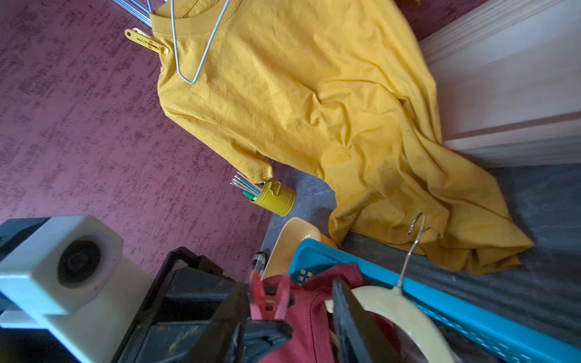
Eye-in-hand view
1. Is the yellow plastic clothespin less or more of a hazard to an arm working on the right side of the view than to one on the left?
less
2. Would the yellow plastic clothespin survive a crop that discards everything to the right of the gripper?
yes
